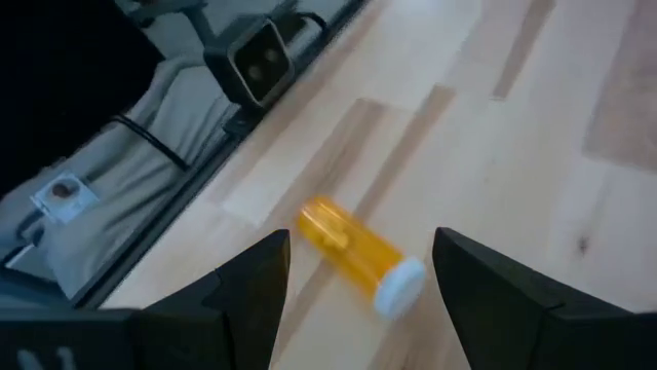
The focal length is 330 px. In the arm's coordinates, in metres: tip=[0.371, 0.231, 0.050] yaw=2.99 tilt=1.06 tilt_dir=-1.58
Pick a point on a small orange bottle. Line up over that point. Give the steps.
Small orange bottle: at (388, 273)
Going straight down, the gripper lands at: (379, 279)
Offset right in the image ≈ 0.004 m
Offset up in the image ≈ 0.002 m
Image right, in the arm's axes = (cos(yaw), sin(yaw)) = (cos(2.99), sin(2.99)) = (-0.989, 0.151)
Image up, in the arm's axes = (-sin(yaw), cos(yaw)) = (-0.151, -0.989)
Move = offset right × image right + offset up × image up = 0.004 × (-0.989, 0.151) + 0.002 × (-0.151, -0.989) = (-0.004, -0.001) m
Goal = tip + move = (0.371, 0.231) + (-0.004, -0.001) = (0.367, 0.230) m
Distance to move = √((-0.004)² + (-0.001)²) = 0.004 m
Lined up already (within 0.02 m)? 0.004 < 0.02, so yes
